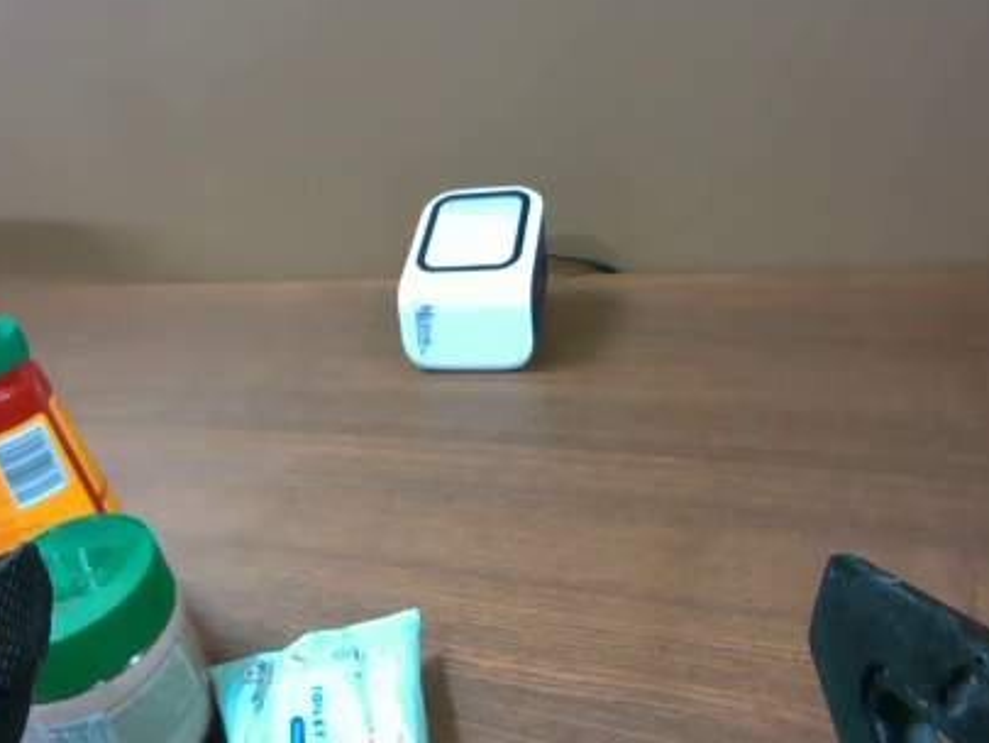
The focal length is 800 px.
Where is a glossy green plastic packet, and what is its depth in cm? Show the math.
Pixel: (333, 690)
Edge pixels: (216, 688), (418, 675)
Apparent size = √((418 - 216)² + (688 - 675)²) = 202 px
Actual size ≈ 7.3 cm
Distance from the camera = focal length · actual size / apparent size = 800 · 7.3 / 202 = 28.9 cm
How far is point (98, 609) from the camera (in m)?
0.253
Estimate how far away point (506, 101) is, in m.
0.600
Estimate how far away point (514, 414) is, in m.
0.470
